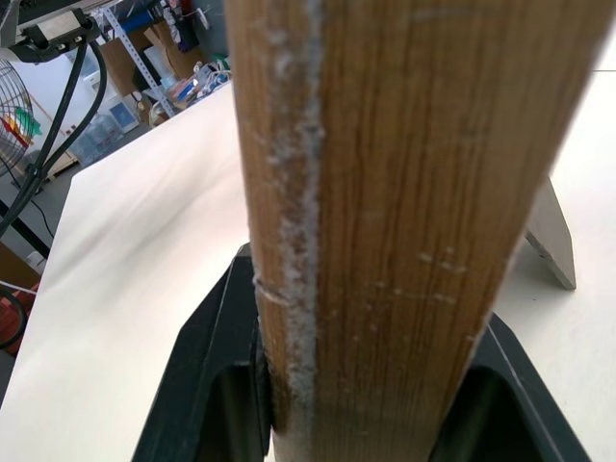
Tell me if the spot at pixel [558, 363] is farther away than the spot at pixel [221, 344]. (Y/N) Y.
Please report the distance between the lens and the spot at pixel [393, 25]. Report lengths in cm. Round it. Just the number. 4
Quick sanity check: the spot at pixel [598, 392] more than 20 centimetres out from the camera? (Y/N) N.
Camera-to-spot at pixel [531, 62] range in cm? Round it. Just the number. 4
Please estimate how far the spot at pixel [393, 25] lies from the spot at pixel [558, 363]. Report lengths in cm. Round it. Just the number. 14
what is distance between the spot at pixel [239, 326] and the spot at pixel [298, 86]
Report lengths in cm. Round it. Just the number. 4
